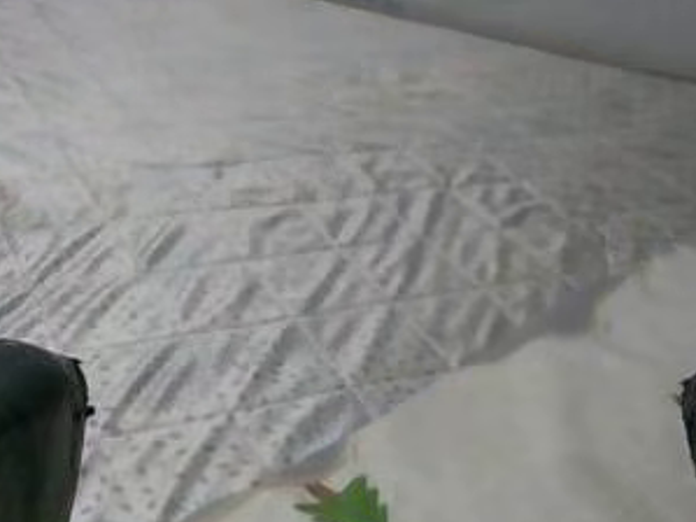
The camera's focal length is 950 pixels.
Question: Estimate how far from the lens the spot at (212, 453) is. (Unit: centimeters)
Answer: I'd estimate 63.6 cm.

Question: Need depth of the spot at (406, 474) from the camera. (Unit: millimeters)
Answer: That's 450 mm.

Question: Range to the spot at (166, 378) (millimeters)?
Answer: 696 mm or so.

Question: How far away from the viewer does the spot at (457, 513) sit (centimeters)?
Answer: The camera is 42.3 cm from the spot at (457, 513).

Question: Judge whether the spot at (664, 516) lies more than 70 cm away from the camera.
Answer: no

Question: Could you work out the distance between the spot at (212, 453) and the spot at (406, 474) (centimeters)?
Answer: Best guess: 22.2 cm.

